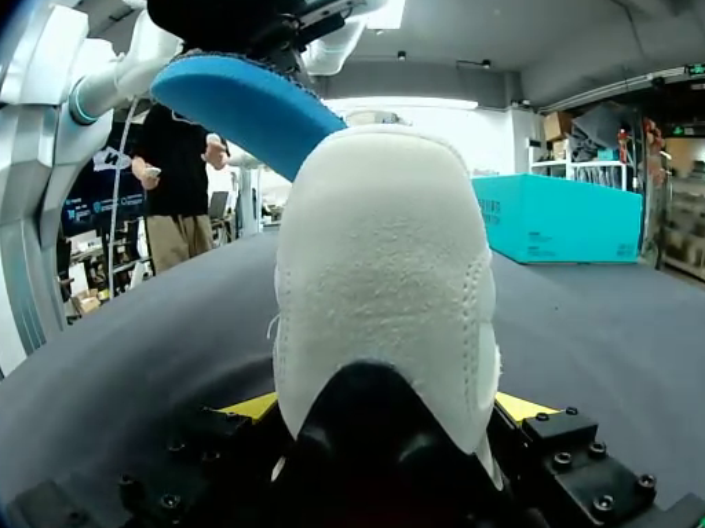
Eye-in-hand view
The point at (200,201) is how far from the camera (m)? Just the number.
1.290
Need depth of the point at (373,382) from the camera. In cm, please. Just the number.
6.3
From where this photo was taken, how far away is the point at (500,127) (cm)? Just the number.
421.1
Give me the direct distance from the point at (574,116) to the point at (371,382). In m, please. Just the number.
5.342
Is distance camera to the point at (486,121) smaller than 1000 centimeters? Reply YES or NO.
YES
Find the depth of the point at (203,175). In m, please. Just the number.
1.266
